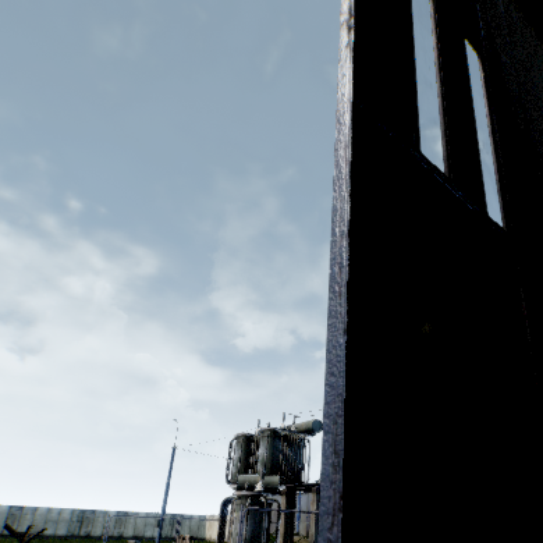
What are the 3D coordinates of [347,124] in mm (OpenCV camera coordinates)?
(768, -1347, 4411)

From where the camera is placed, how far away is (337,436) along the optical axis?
2869 millimetres

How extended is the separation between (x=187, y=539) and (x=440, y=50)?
24420 millimetres

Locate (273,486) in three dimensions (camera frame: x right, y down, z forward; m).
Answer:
(0.17, 9.41, 18.37)

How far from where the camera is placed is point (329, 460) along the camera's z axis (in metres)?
2.84

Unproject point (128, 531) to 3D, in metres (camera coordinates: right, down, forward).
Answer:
(-17.10, 32.06, 53.64)

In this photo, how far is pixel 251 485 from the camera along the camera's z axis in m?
18.5

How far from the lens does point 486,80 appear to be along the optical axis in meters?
5.84

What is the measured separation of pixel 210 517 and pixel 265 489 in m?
47.2

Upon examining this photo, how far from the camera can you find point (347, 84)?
4726 millimetres

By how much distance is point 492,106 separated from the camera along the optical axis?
5568 millimetres

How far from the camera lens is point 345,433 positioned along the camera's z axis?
2843 millimetres

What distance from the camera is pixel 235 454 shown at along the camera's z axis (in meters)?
24.1

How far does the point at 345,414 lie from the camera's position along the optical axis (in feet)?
9.55
